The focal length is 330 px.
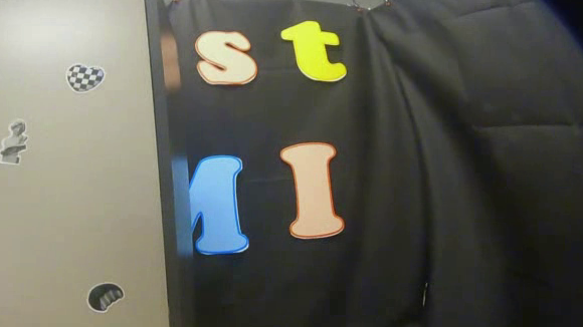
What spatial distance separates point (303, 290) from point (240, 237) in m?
0.269

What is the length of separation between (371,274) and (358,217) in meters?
0.201

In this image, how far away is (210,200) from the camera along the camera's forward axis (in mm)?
823

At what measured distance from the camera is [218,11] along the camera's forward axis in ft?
3.293

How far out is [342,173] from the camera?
101.0 cm

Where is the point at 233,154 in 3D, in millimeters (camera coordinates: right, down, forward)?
(-159, -26, 885)

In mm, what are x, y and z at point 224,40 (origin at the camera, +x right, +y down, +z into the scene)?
(-171, -461, 975)

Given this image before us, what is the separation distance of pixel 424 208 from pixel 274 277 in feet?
1.740

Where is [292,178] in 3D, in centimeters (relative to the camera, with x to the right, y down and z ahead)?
(0.1, 4.8, 95.4)

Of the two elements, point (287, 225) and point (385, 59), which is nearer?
point (287, 225)

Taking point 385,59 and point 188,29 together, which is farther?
point 385,59

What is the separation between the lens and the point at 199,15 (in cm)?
96.6

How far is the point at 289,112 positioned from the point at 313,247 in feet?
1.510

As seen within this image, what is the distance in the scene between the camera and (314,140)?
3.300ft

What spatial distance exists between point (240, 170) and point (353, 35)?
0.791 metres

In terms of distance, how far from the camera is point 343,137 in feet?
3.419

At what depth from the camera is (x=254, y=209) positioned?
2.885 feet

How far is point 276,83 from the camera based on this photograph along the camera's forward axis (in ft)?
3.320

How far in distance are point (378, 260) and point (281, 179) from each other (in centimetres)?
41.2

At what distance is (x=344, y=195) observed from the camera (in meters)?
0.994
